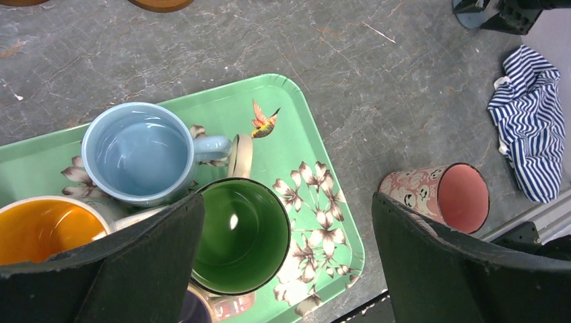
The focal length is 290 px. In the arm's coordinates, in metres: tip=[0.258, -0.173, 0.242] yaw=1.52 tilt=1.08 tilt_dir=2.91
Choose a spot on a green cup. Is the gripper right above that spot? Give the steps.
Green cup: at (246, 231)
Where the gripper would land: (229, 206)
Offset right in the picture: about 0.019 m
Offset up in the picture: about -0.029 m
Picture right, in the arm's axes = (cos(yaw), sin(yaw)) = (cos(1.52), sin(1.52)) = (0.051, 0.999)
Picture up, in the arm's axes = (-sin(yaw), cos(yaw)) = (-0.999, 0.051)
Move = offset right * picture right + offset up * picture up = 0.019 * (0.051, 0.999) + (-0.029) * (-0.999, 0.051) = (0.030, 0.018) m
Goal = tip + move = (0.258, -0.173) + (0.030, 0.018) = (0.288, -0.155) m
Distance to move = sqrt(0.030^2 + 0.018^2) = 0.035 m
Lined up (within 0.02 m)? 0.035 >= 0.02, so no
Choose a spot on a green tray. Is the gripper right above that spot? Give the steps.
Green tray: at (322, 268)
Where the gripper would land: (229, 206)
Offset right in the picture: about 0.129 m
Offset up in the picture: about -0.084 m
Picture right, in the arm's axes = (cos(yaw), sin(yaw)) = (cos(1.52), sin(1.52)) = (0.051, 0.999)
Picture up, in the arm's axes = (-sin(yaw), cos(yaw)) = (-0.999, 0.051)
Move = offset right * picture right + offset up * picture up = 0.129 * (0.051, 0.999) + (-0.084) * (-0.999, 0.051) = (0.090, 0.125) m
Goal = tip + move = (0.258, -0.173) + (0.090, 0.125) = (0.348, -0.048) m
Distance to move = sqrt(0.090^2 + 0.125^2) = 0.154 m
Lined up (within 0.02 m)? 0.154 >= 0.02, so no
